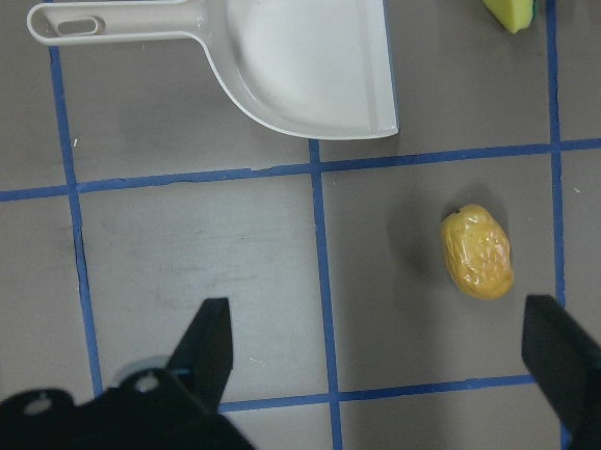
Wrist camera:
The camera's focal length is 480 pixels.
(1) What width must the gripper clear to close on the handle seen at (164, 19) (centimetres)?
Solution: 3.1 centimetres.
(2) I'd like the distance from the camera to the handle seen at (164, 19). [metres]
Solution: 0.401 metres.
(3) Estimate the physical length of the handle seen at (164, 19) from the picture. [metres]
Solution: 0.139 metres.
